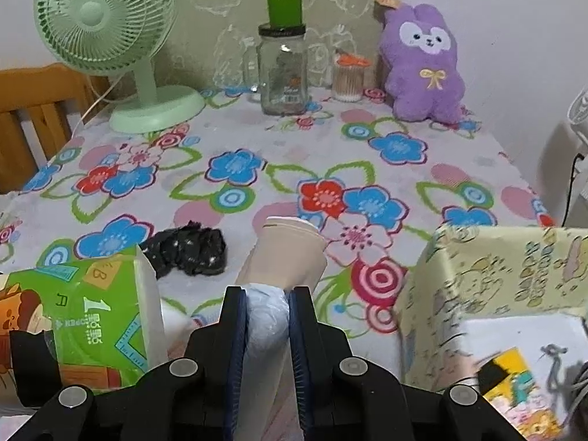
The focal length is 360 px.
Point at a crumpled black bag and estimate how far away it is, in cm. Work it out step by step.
Pixel: (190, 252)
Endpoints: (181, 226), (184, 272)
Apparent size = sqrt((184 - 181)**2 + (272 - 226)**2) = 46 px
Actual size ~ 3.9 cm
Depth = focal length * actual size / apparent size = 360 * 3.9 / 46 = 30.5 cm
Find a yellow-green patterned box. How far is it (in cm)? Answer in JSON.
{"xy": [530, 275], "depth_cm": 19.5}
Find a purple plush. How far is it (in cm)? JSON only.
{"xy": [425, 66], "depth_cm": 48.4}
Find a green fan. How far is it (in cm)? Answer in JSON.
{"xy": [106, 14], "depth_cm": 38.4}
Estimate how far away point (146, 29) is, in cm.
42.0
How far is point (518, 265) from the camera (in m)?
0.19
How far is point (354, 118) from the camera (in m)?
0.53
